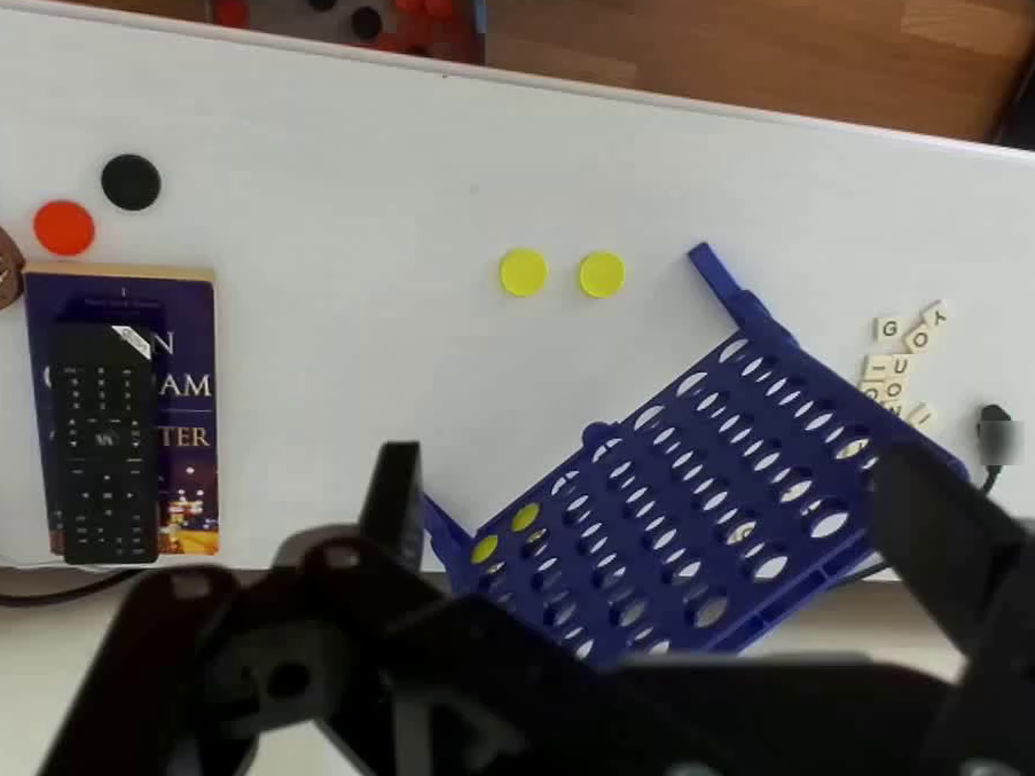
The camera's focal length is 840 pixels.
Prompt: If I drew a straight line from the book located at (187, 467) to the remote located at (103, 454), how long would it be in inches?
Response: around 2.2 in

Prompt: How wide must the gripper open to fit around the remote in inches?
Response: around 2.5 in

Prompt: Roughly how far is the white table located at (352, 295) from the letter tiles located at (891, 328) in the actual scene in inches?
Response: around 15.4 in

